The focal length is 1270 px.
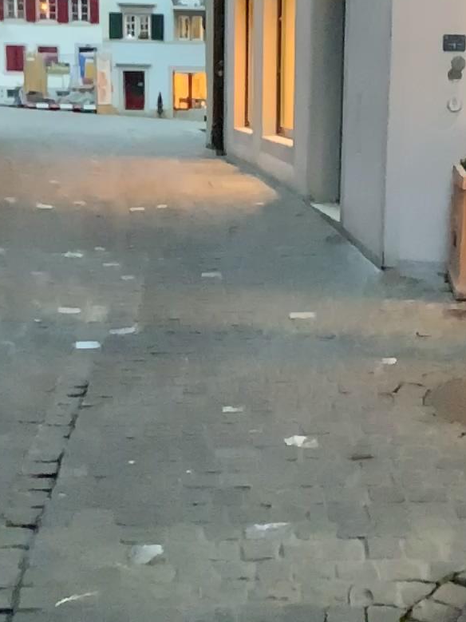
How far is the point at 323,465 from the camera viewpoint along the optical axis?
3499 millimetres

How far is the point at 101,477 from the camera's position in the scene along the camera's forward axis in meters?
3.43

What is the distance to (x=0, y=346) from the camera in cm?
475

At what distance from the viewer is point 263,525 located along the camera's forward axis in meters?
3.10
